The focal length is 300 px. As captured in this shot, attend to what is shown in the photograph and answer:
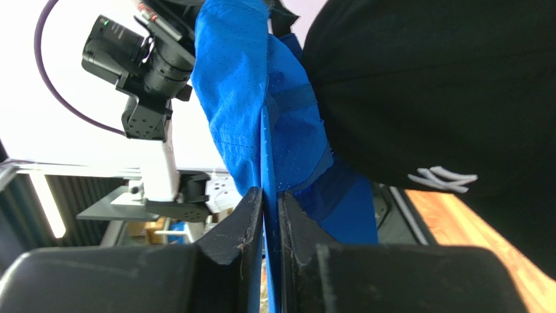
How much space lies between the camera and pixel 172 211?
0.592m

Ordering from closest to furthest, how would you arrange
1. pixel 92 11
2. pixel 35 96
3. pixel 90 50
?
pixel 90 50 → pixel 92 11 → pixel 35 96

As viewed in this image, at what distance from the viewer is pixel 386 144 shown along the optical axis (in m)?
0.202

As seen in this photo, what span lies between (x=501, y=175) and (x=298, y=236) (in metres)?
0.161

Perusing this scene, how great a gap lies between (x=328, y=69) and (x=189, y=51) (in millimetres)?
183

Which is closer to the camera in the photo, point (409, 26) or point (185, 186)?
point (409, 26)

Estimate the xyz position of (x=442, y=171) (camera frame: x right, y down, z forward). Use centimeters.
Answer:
(10.5, 0.9, 19.3)

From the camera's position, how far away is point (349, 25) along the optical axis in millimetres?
191

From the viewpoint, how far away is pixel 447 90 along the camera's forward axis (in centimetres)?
17.2

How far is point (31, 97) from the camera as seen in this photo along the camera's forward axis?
770mm

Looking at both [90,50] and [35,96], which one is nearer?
[90,50]

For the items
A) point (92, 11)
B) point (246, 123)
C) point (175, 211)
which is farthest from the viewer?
point (92, 11)

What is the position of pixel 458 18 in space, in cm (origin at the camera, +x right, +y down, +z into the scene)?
(9.7, -7.4, 16.2)

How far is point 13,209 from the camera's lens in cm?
267.7

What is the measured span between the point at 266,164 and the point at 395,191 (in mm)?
480

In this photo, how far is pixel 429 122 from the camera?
18.3 centimetres

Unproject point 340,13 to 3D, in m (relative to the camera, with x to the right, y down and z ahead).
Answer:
(0.040, -0.093, 0.195)

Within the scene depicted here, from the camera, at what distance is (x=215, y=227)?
0.293 feet

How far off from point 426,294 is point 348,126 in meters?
0.184

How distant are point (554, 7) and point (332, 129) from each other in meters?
0.130

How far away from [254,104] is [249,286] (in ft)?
0.280

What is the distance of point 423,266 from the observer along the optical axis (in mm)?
32
